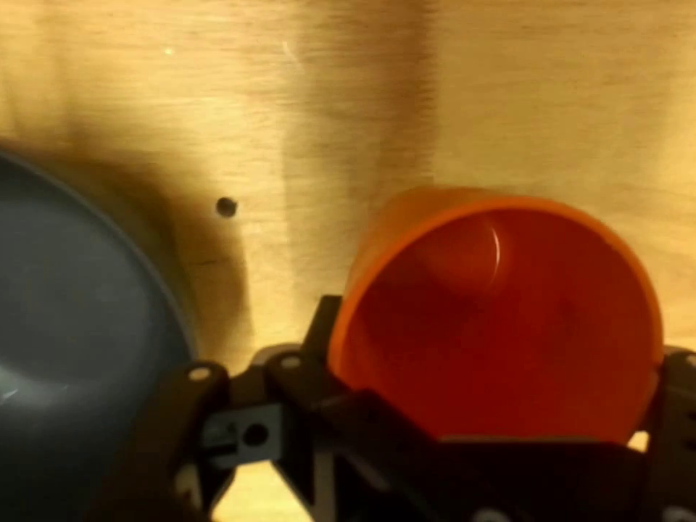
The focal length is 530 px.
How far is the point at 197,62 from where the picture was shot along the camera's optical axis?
0.213 m

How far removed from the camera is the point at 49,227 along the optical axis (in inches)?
9.30

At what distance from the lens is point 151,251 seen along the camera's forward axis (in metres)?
0.180

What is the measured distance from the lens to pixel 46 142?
22.5cm

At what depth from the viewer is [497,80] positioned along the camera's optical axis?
212 mm

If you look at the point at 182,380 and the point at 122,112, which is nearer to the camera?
the point at 182,380

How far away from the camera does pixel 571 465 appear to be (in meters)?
0.089

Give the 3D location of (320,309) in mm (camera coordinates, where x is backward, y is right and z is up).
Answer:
(-149, -8, -13)

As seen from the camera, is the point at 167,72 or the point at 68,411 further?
the point at 68,411

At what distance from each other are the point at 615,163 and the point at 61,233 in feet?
0.791

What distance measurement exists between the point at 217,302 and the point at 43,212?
0.272 ft

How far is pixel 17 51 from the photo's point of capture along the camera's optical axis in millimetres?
213

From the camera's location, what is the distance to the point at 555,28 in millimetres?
205

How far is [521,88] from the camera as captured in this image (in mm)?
213

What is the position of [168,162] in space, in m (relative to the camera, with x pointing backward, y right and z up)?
(-0.227, -0.076, 0.042)

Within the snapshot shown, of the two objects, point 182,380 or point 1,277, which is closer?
point 182,380

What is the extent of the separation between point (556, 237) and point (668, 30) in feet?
0.354

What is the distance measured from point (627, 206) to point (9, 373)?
0.975 feet

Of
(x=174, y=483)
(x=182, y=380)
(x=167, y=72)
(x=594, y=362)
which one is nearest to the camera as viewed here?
(x=174, y=483)

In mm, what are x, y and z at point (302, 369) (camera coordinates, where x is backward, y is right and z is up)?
(-117, -10, -24)

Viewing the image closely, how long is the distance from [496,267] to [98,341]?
187 mm

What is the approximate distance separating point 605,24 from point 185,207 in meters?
0.186

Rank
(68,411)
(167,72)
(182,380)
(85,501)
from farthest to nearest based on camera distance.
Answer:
(68,411)
(85,501)
(167,72)
(182,380)
